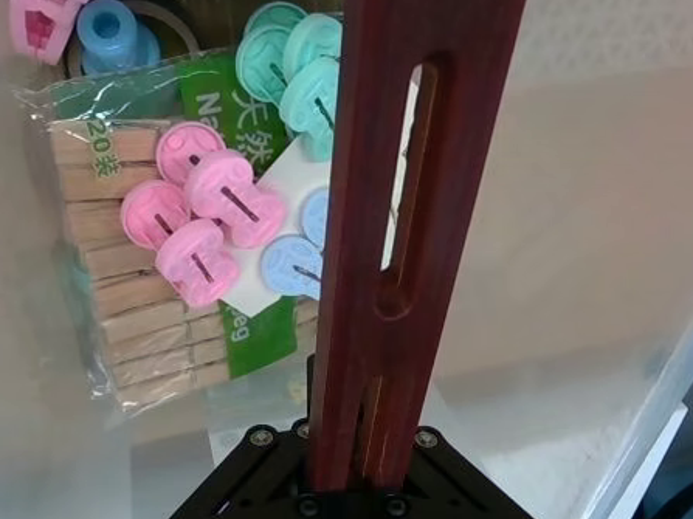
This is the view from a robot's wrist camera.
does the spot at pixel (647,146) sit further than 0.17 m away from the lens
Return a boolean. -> True
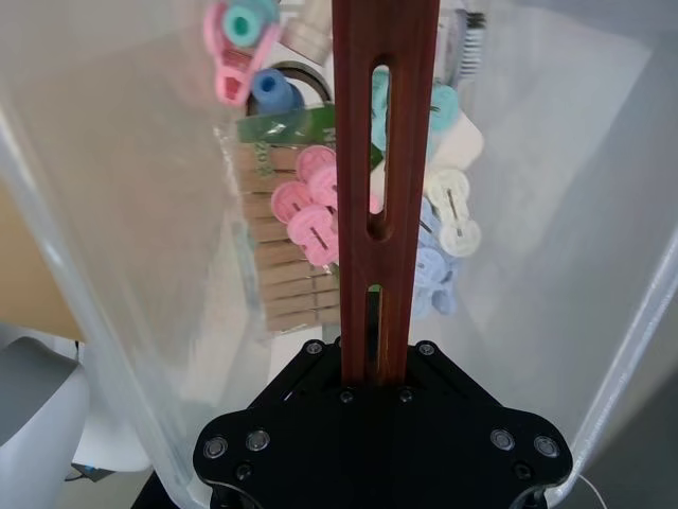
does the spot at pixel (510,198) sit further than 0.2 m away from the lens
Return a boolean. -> True
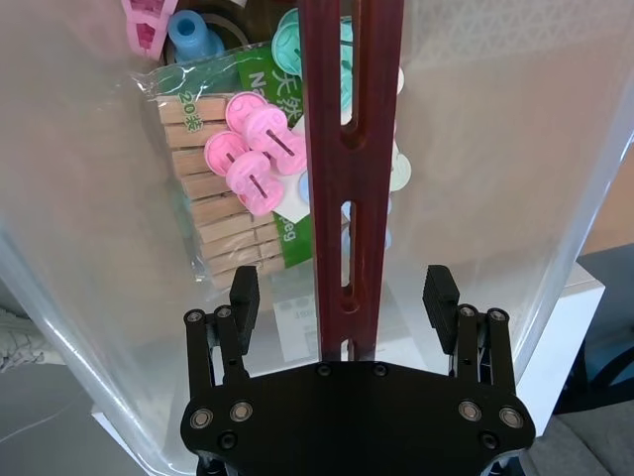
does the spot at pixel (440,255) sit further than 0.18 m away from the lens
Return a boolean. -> True
